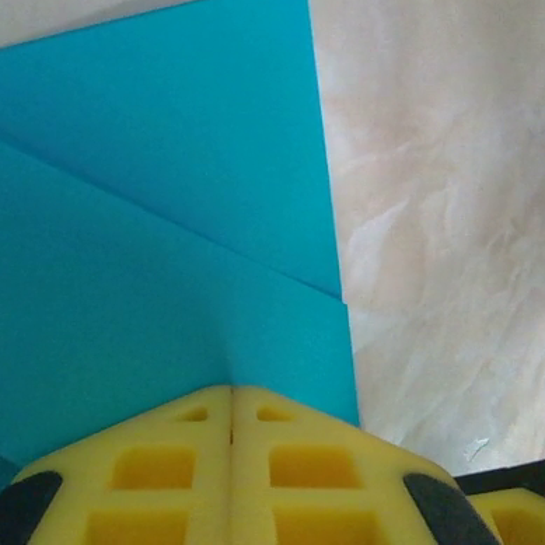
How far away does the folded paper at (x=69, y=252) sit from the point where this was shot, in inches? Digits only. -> 3
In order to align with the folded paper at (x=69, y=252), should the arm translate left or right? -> left
